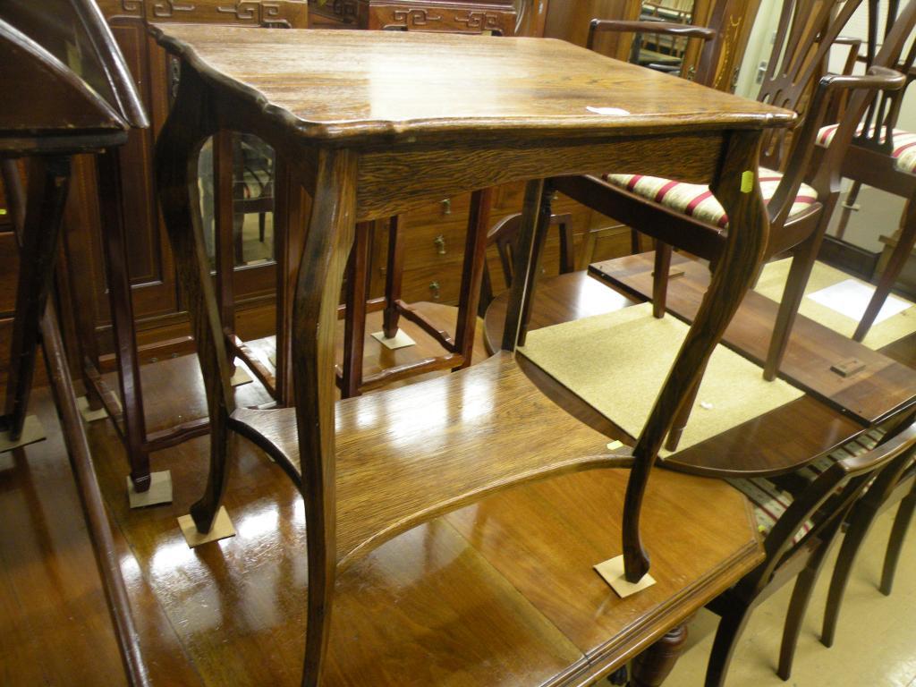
> The table top seen at (450, 84) to the table apron seen at (524, 162), how far (centimeters)?
Estimated: 14 centimeters.
> Tell me how much more distant the spot at (55, 579) is than the table apron seen at (524, 162). (in centimeters)
by 24 centimeters
> What depth does the camera see the table top seen at (450, 84) at (centimeters)?
Somewhere near 130 centimeters.
> Please tell me whether the spot at (457, 401) or the dark wooden table leg seen at (196, 271) is farther from the camera.
I think the spot at (457, 401).
> Can you tell how far the spot at (136, 490) is from the camera (centimeters)?
About 162 centimeters from the camera.
> Quick one: depth of the spot at (25, 99) (centimeters)?
I'd say 99 centimeters.
